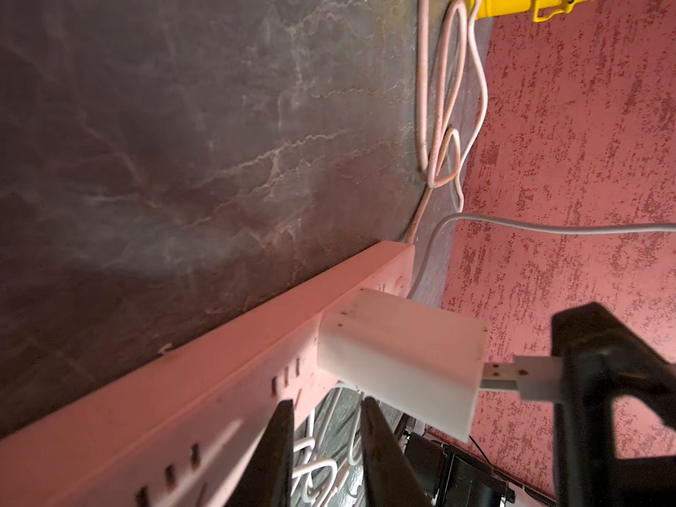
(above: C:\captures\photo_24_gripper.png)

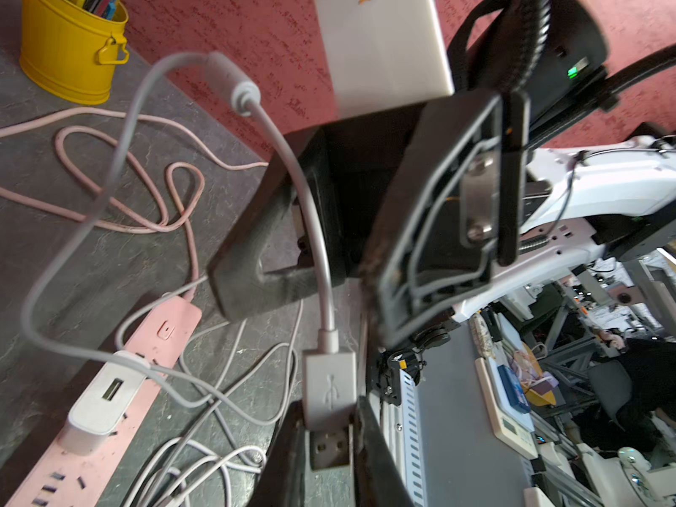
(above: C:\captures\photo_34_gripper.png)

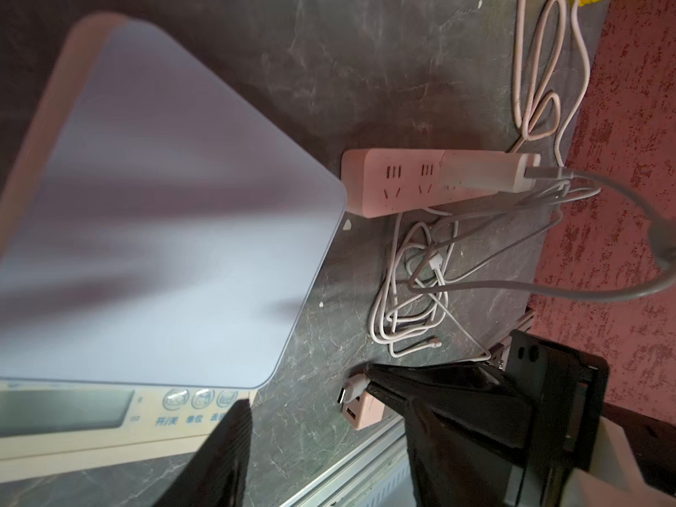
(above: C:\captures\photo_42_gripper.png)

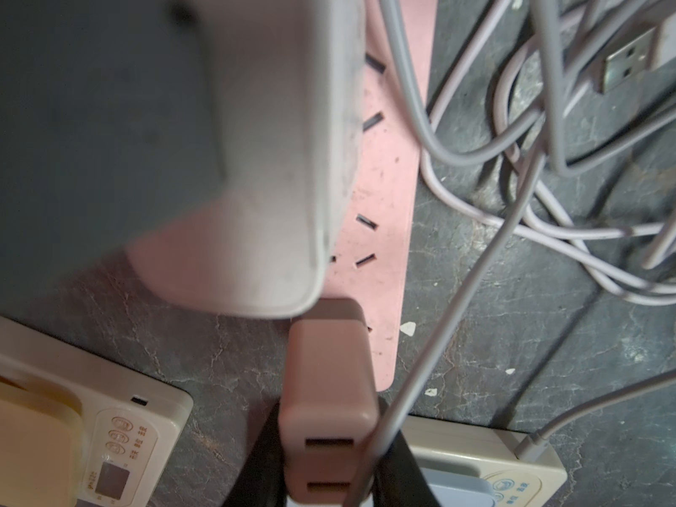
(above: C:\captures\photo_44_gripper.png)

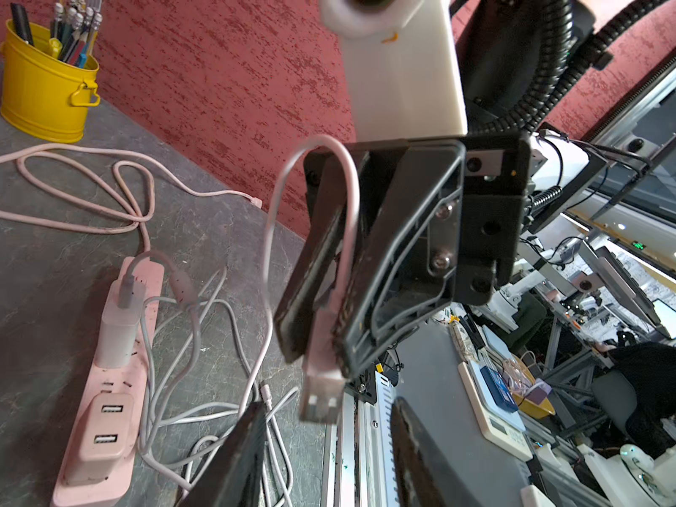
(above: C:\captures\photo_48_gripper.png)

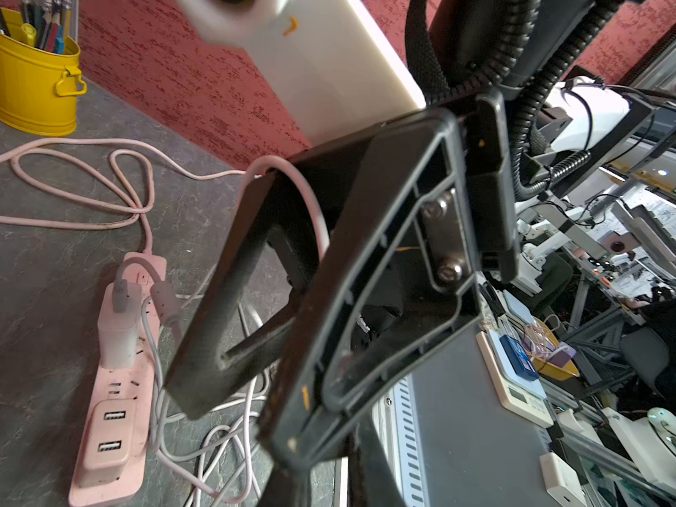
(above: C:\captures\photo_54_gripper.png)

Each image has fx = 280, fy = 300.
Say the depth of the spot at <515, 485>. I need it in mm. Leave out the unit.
470
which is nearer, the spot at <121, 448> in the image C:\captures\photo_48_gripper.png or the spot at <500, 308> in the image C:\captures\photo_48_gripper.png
spot at <121, 448> in the image C:\captures\photo_48_gripper.png
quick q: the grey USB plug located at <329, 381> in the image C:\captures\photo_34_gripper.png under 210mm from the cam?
yes
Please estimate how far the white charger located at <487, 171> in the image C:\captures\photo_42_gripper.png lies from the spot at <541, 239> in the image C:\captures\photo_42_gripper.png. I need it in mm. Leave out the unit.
508
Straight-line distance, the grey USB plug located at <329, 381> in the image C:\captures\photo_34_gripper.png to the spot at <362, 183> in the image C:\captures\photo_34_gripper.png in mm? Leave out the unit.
77
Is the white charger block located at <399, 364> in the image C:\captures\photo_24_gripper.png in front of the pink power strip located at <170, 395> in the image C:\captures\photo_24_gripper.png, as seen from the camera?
no
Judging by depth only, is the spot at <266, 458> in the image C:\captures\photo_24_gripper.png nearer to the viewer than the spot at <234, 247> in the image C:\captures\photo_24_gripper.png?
yes
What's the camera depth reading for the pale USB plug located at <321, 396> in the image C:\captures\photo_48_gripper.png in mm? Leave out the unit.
78
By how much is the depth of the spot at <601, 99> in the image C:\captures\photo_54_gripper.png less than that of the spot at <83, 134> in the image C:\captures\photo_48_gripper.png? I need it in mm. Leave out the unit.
173
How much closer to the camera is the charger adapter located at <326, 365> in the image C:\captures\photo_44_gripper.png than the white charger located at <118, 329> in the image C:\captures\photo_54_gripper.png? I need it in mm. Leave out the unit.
138
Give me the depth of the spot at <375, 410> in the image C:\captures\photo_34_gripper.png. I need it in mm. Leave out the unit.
434
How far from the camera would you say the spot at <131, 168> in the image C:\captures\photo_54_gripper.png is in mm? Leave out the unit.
454
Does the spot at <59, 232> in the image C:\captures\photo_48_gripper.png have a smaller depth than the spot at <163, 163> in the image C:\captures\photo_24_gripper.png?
no
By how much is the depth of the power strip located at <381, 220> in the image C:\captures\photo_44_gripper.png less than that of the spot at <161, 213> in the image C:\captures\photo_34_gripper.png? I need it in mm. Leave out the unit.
275
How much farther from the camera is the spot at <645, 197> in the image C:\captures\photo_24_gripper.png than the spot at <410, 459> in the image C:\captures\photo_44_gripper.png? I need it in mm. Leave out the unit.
423
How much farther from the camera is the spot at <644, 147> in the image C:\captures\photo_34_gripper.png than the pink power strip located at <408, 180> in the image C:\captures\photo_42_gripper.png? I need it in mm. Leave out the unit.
74
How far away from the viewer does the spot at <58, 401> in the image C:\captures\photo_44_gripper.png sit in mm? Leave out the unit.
151
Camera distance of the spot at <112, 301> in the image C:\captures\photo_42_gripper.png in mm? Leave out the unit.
107
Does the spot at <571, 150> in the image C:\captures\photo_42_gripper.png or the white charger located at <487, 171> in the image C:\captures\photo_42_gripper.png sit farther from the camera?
spot at <571, 150> in the image C:\captures\photo_42_gripper.png
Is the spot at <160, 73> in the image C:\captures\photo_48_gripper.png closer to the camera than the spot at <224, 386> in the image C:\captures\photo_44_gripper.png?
no
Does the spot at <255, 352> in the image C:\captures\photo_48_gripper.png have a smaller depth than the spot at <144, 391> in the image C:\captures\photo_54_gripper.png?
no
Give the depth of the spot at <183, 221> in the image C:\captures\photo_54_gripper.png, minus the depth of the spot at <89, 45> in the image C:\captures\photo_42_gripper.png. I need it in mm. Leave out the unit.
358
